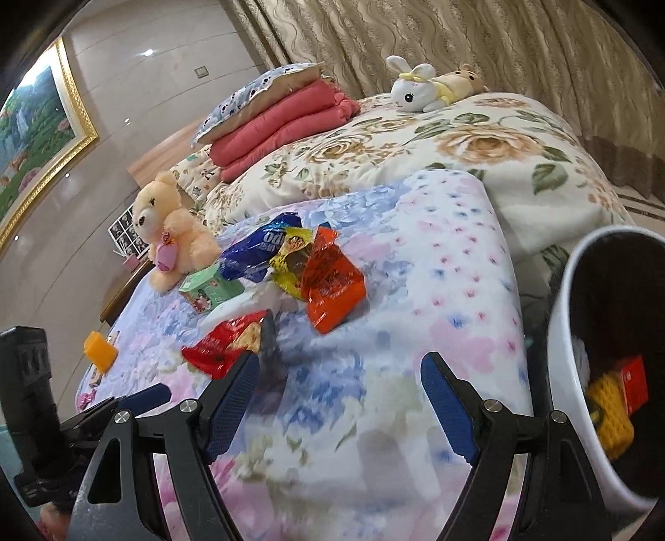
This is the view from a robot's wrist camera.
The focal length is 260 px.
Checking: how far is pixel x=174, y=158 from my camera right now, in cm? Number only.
101.5
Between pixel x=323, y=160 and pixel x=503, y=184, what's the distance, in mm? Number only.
383
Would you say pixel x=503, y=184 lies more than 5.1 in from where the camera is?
Yes.
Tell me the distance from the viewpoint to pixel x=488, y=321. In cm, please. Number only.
14.9
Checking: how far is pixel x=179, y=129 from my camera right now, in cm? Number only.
108.1
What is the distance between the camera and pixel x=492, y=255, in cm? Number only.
19.1
